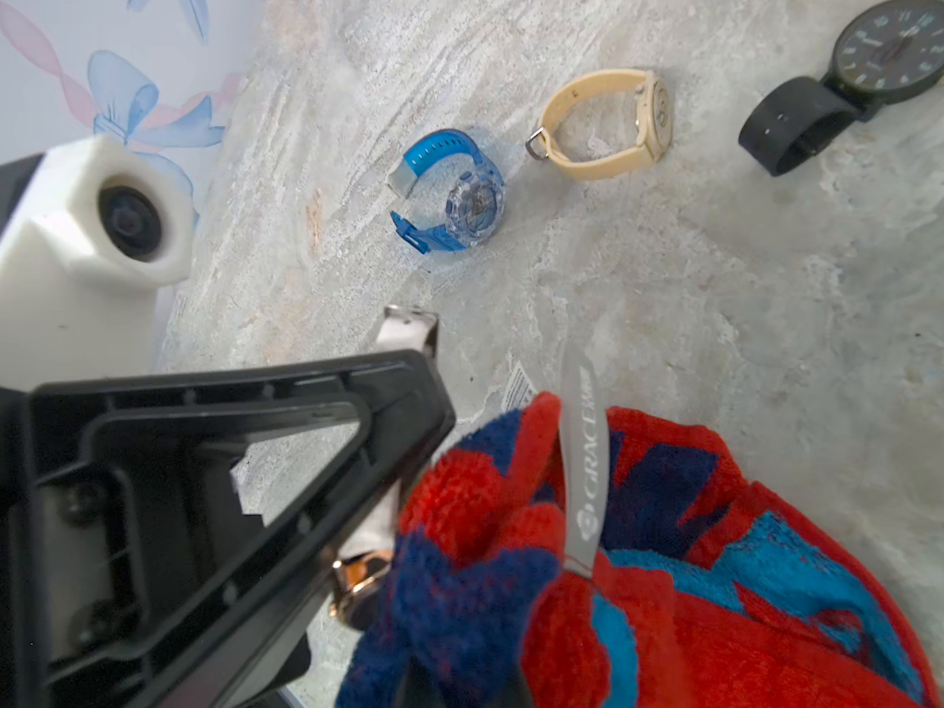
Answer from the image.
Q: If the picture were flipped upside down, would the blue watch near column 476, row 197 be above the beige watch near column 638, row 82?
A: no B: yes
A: B
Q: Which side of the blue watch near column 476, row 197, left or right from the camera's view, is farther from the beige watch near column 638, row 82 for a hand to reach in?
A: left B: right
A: A
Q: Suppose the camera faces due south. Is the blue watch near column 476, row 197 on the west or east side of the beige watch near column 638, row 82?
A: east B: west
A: A
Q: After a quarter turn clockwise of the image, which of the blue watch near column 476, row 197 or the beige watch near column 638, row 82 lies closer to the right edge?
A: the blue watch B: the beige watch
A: B
